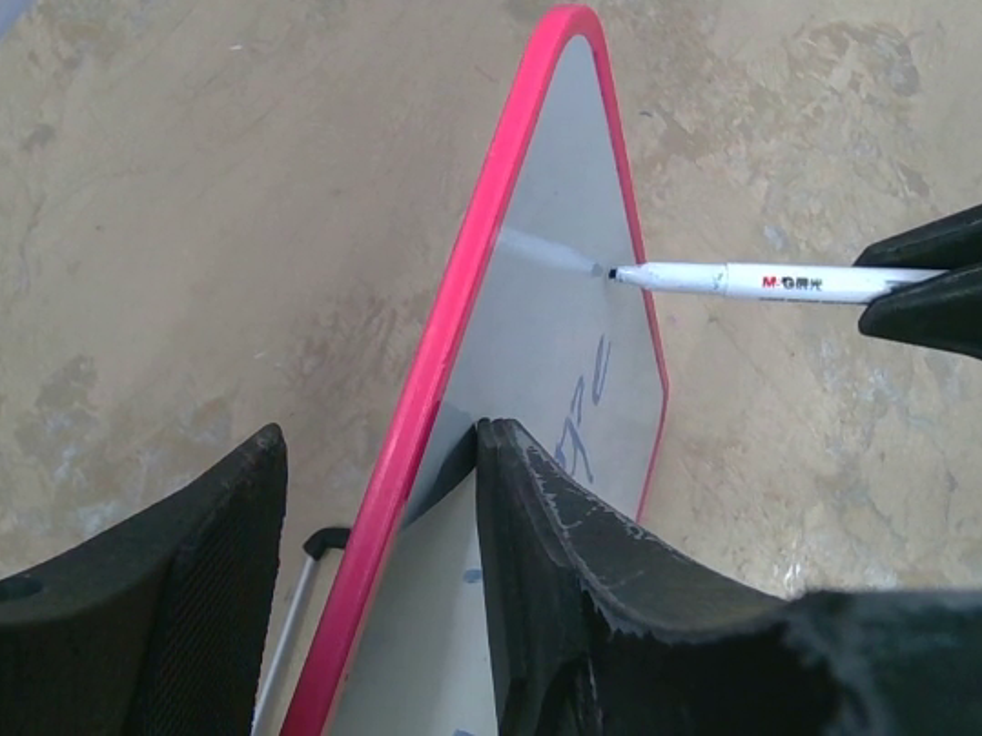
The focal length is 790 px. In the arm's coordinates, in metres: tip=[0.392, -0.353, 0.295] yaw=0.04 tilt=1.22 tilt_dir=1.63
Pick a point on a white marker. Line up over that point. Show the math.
White marker: pixel (838, 285)
Going straight down, the gripper lands at: (392, 434)
Gap right in the picture ≈ 0.111 m
Gap up in the picture ≈ 0.048 m
Picture right, in the arm's axes = (cos(yaw), sin(yaw)) = (cos(0.04), sin(0.04)) = (0.999, 0.040)
Picture up, in the arm's axes = (-sin(yaw), cos(yaw)) = (-0.040, 0.999)
Move = gap right · picture right + gap up · picture up = 0.111 · (0.999, 0.040) + 0.048 · (-0.040, 0.999) = (0.109, 0.052) m
Target = tip + move = (0.392, -0.353) + (0.109, 0.052) = (0.501, -0.301) m
Length of the move = √(0.109² + 0.052²) = 0.121 m
Lined up before the move (within 0.02 m)? 0.121 ≥ 0.02, so no
